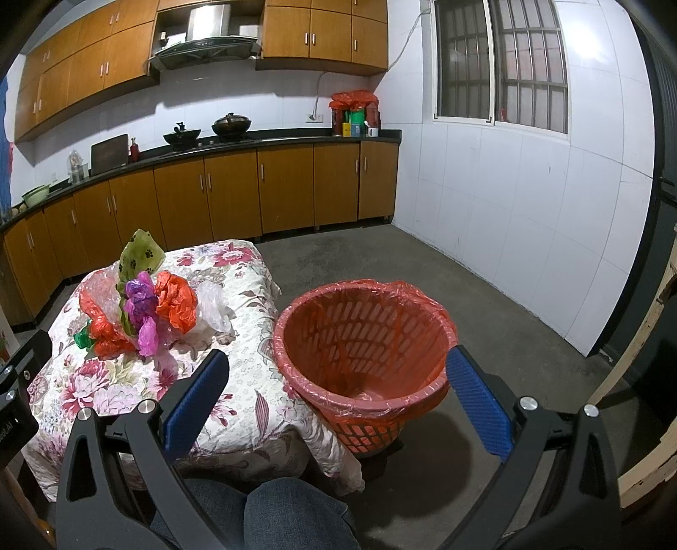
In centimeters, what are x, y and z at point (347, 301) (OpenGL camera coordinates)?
(1.9, -5.2, -50.5)

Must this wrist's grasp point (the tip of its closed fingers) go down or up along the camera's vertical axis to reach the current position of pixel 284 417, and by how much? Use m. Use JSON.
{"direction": "down", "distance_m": 0.125}

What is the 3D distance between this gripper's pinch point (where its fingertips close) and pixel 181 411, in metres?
0.083

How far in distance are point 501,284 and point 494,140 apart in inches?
34.05

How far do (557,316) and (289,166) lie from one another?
1.951 meters

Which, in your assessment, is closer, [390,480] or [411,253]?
[390,480]

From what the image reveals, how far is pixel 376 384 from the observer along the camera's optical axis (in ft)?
1.857

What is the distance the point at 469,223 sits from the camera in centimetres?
151.7

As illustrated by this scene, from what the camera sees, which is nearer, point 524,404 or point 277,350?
point 524,404

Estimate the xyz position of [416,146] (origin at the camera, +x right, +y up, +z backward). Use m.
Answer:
(0.613, 1.005, -1.795)

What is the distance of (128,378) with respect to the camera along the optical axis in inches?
10.47

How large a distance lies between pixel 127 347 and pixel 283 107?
232.2 cm

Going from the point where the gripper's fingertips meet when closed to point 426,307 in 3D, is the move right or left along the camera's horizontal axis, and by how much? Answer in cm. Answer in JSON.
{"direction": "right", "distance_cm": 15.5}

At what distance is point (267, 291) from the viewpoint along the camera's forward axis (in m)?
0.524

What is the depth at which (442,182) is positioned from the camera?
165.8 cm

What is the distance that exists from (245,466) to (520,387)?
1.006 m

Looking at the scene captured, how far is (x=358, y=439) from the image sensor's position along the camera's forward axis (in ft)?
1.182

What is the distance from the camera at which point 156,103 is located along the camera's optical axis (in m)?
1.456

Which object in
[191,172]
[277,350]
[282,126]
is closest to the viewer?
[277,350]

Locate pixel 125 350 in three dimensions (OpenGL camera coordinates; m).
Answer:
(-0.344, -0.122, -0.307)

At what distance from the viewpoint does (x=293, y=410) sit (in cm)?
27.3

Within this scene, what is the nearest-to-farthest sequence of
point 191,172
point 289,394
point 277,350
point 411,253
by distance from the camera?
point 289,394
point 277,350
point 191,172
point 411,253

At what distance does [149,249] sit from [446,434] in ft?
2.951

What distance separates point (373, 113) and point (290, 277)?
1685 mm

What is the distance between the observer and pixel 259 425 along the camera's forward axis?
24.8cm

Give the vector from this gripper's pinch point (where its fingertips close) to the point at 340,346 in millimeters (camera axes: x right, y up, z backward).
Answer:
(5, -115, -409)
